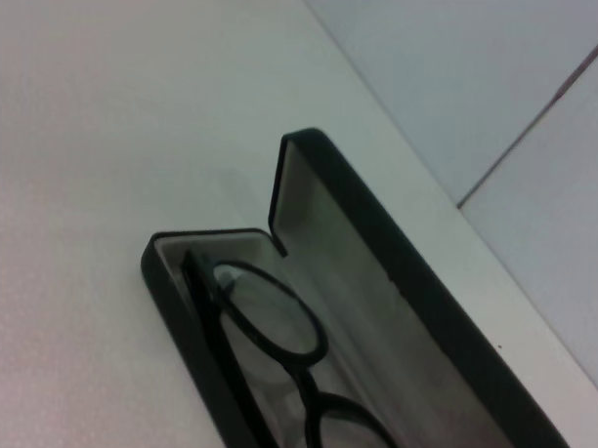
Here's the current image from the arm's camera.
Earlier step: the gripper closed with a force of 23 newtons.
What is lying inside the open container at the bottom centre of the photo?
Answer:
It is a pair of glasses with dark frames.
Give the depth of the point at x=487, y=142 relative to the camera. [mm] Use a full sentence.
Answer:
Measured from the camera, the point at x=487, y=142 is 425 mm away.
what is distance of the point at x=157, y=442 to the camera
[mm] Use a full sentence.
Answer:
The camera sees the point at x=157, y=442 at a depth of 200 mm.
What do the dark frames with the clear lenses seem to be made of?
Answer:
Black plastic
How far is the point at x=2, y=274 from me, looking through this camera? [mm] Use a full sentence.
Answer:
The camera sees the point at x=2, y=274 at a depth of 212 mm.
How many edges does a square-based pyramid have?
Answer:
Eight edges
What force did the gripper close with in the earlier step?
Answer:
23 newtons
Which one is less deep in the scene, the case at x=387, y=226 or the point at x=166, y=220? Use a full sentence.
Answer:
Comparing how far the case at x=387, y=226 and the point at x=166, y=220 are from the camera, the nearer is the case at x=387, y=226.
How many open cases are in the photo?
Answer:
Just one
